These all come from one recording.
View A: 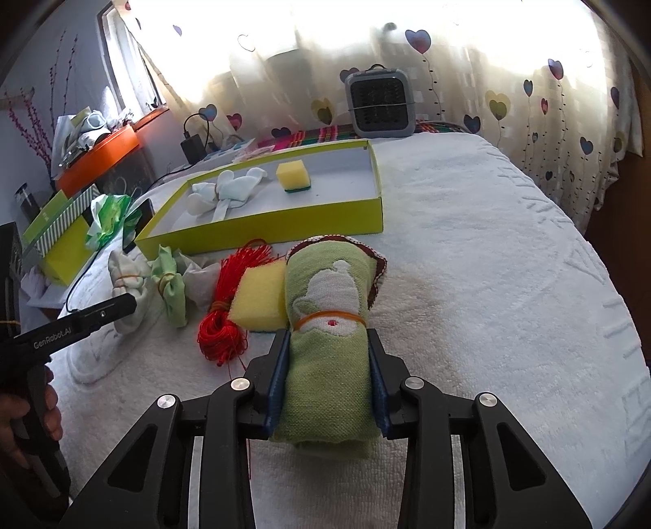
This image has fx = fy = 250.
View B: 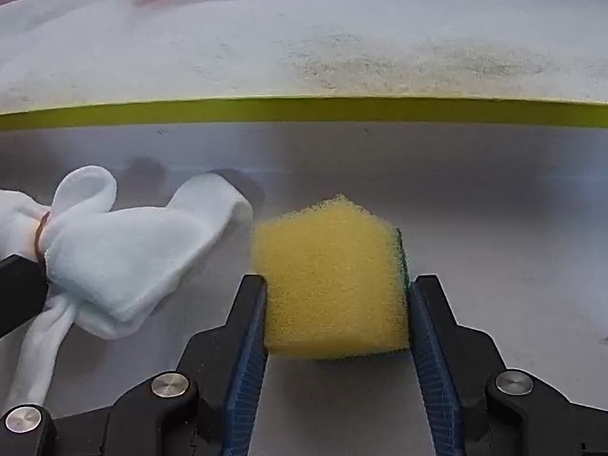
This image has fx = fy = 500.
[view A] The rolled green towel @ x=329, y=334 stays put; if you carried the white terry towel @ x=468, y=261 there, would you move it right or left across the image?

left

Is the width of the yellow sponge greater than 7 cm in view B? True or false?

false

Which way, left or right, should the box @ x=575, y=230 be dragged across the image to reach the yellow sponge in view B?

left

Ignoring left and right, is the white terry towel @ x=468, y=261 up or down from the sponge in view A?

down

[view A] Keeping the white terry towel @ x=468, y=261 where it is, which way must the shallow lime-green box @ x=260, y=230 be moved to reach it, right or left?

right

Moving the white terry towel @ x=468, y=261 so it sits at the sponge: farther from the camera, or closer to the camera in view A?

farther

